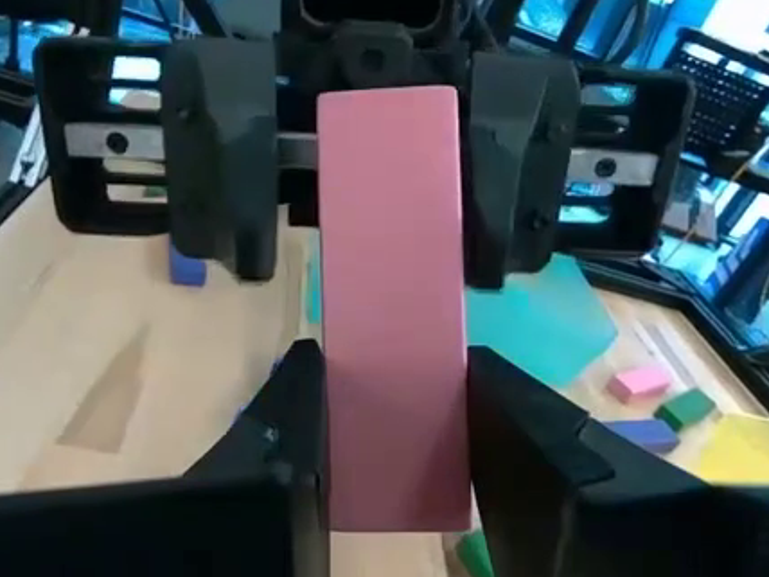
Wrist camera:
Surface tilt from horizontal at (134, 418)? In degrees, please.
roughly 0°
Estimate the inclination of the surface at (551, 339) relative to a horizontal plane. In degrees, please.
roughly 85°
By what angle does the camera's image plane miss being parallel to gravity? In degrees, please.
roughly 30°
